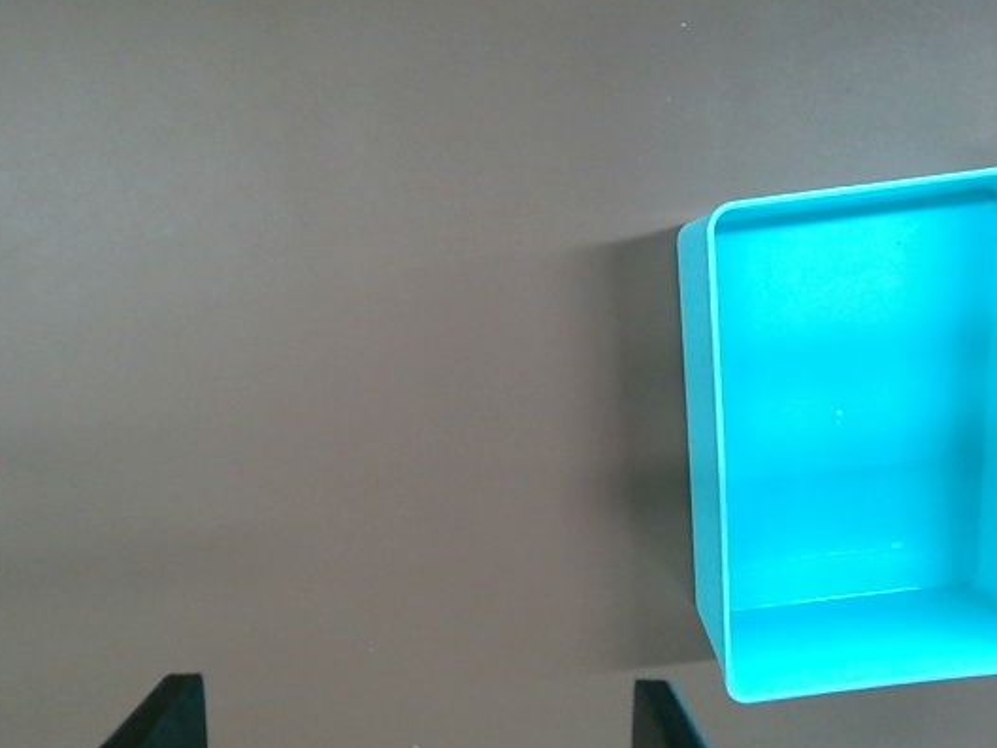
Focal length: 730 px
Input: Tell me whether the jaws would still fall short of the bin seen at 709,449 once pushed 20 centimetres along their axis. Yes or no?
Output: Yes.
